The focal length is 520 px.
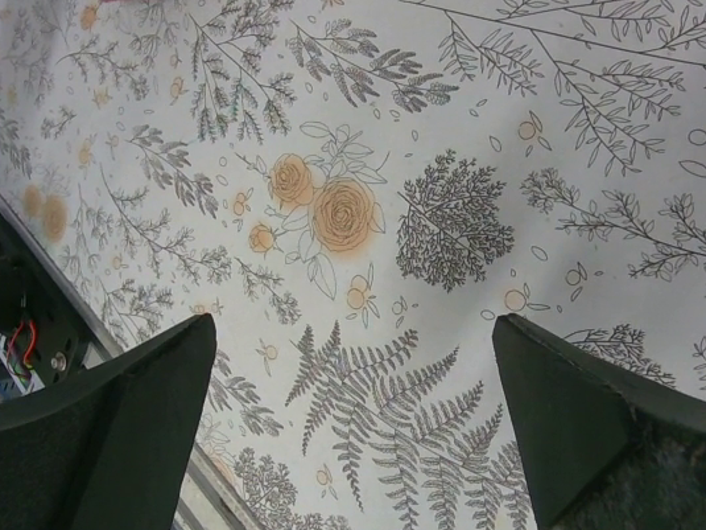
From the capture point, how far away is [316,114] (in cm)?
27.8

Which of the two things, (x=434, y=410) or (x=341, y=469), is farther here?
(x=341, y=469)

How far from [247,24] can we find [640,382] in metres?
0.293

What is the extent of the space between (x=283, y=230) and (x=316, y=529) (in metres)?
0.165

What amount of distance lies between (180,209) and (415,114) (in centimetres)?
17.5

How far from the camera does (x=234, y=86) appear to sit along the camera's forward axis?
312mm

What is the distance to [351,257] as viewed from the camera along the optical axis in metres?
0.267

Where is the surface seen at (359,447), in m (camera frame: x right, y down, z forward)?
(0.003, 0.094, 0.267)

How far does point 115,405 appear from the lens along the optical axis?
0.089 meters

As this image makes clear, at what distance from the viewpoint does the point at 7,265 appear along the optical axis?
16.92 inches

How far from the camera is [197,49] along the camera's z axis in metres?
0.330

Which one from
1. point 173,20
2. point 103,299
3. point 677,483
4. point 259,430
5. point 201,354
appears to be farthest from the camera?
point 103,299

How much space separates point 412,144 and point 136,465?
0.191 m

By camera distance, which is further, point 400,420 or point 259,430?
point 259,430

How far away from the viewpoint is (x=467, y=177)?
0.763ft

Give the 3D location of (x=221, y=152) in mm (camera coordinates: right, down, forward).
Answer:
(-82, -69, 319)

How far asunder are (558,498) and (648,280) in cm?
12.3

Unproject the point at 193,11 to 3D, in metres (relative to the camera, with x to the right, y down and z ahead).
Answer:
(-0.104, -0.164, 0.332)

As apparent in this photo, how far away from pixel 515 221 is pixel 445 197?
3.4cm

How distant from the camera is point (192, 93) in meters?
0.333

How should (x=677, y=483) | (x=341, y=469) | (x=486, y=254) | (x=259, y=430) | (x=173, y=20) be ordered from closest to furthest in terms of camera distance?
(x=677, y=483) < (x=486, y=254) < (x=341, y=469) < (x=259, y=430) < (x=173, y=20)

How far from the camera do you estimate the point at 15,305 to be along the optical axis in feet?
1.389

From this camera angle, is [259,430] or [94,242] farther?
[94,242]
